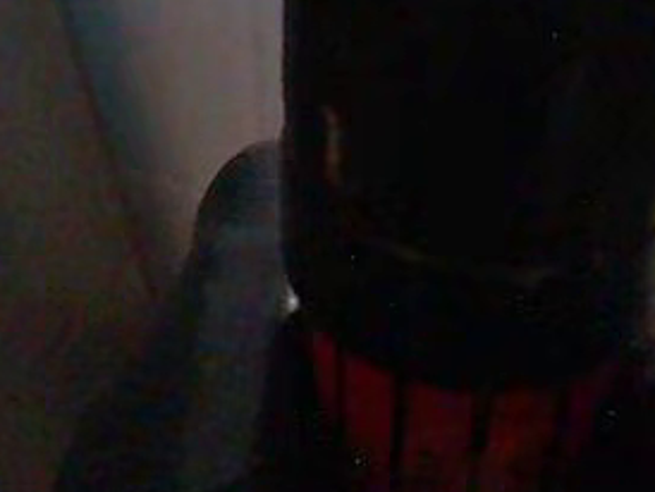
- Checking: how far is the spot at column 264, row 440 from my camera right now?
- ~6 centimeters
- Checking: how far is the spot at column 247, row 161 from my camera right now?
- ~9 centimeters
- Checking: how far is the spot at column 316, row 416 from my camera right now?
- ~7 centimeters
- Checking: how far is the spot at column 82, row 72 from my camera right now?
- ~61 centimeters
- Checking: how far is the spot at column 476, row 447 from my camera right now?
- ~7 centimeters
- Checking: how far is the spot at column 211, row 400 from my camera right now?
- ~6 centimeters
- what is distance of the spot at column 608, row 481 to the camera
- ~7 centimeters
